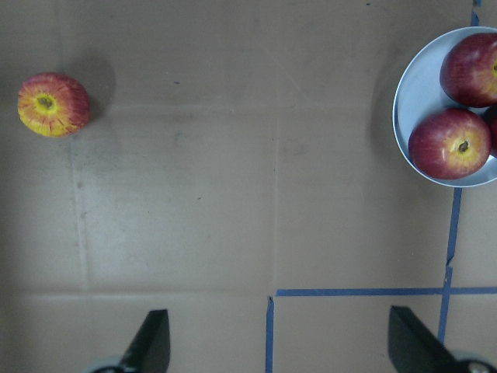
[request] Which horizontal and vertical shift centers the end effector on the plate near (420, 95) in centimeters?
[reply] right 18.9, up 13.9
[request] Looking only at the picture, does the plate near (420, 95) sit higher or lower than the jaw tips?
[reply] higher
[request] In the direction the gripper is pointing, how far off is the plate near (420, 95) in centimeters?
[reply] 28.7
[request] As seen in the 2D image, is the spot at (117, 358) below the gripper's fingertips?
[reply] yes
